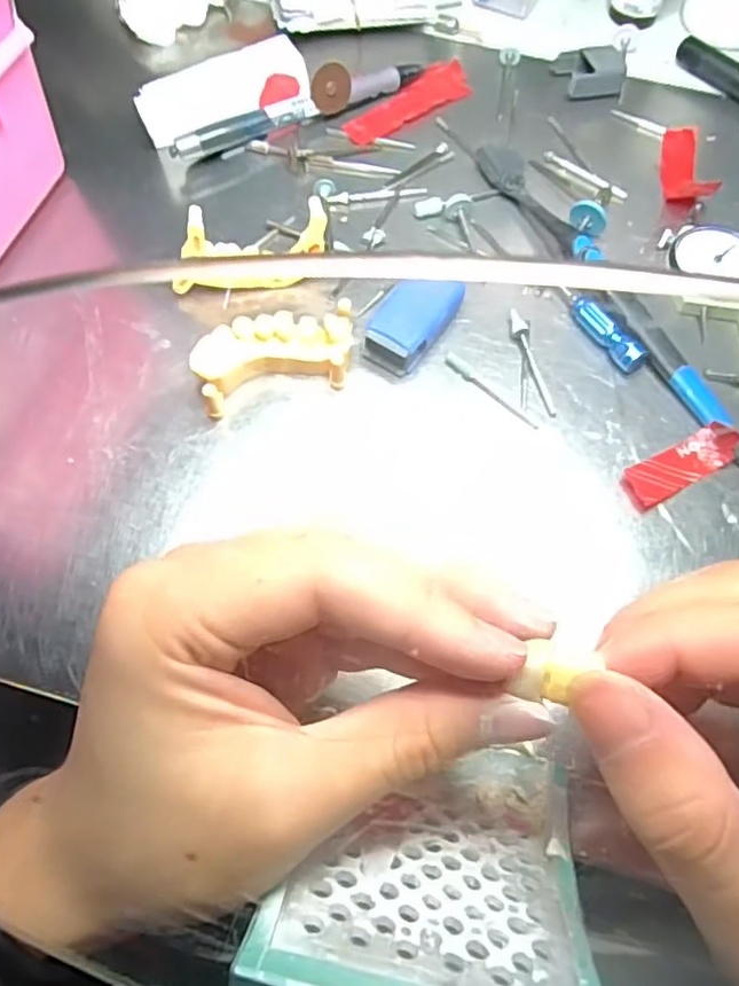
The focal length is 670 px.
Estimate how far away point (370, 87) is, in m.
0.323
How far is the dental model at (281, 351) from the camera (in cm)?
25.6
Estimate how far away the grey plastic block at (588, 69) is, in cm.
34.0
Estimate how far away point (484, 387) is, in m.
0.259
